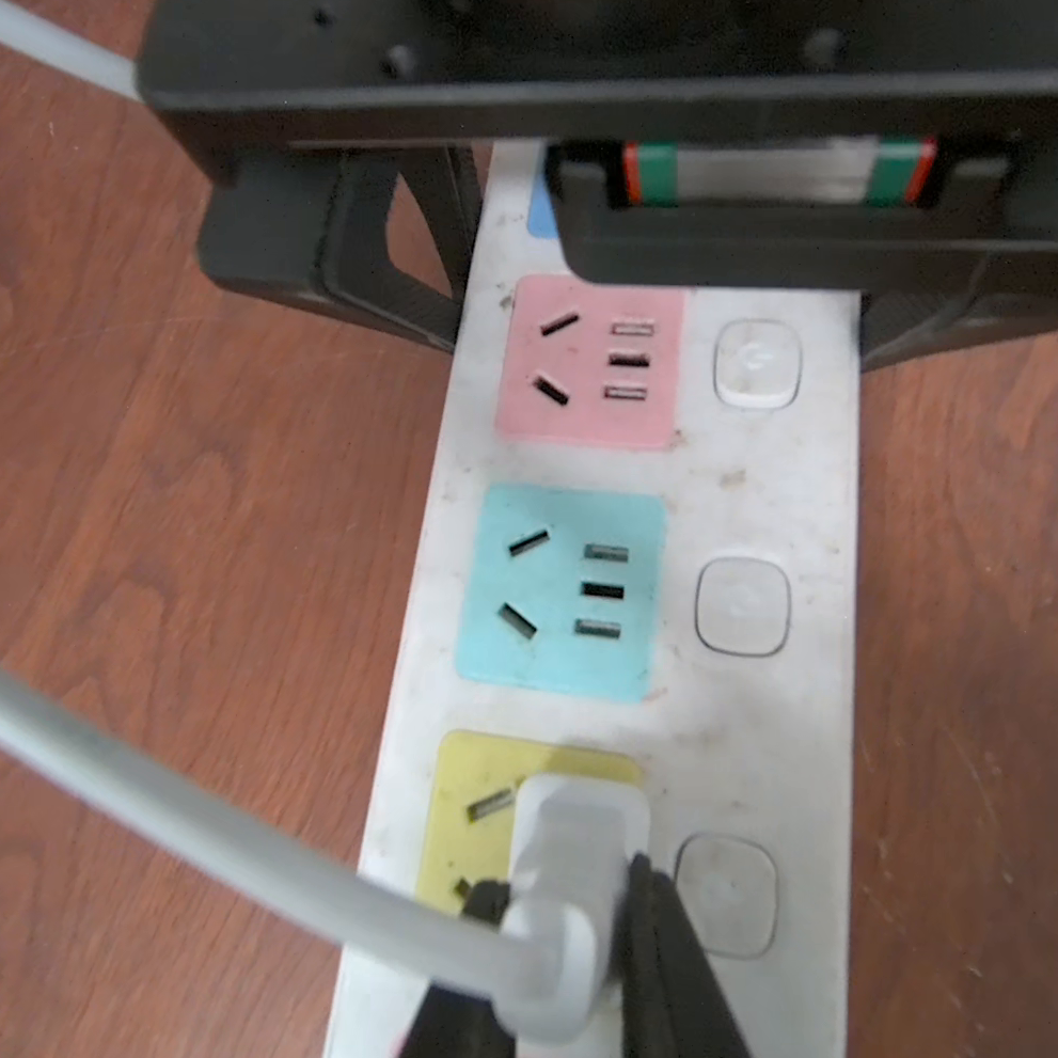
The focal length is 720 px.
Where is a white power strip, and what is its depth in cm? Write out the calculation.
Pixel: (733, 722)
Edge pixels: (401, 647), (853, 657)
Apparent span = √((853 - 401)² + (657 - 647)²) = 452 px
Physical span ≈ 7.5 cm
Distance = focal length × physical span / apparent span = 720 × 7.5 / 452 = 11.9 cm
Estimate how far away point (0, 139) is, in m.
0.216
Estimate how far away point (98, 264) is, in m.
0.197
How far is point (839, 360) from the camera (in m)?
0.126
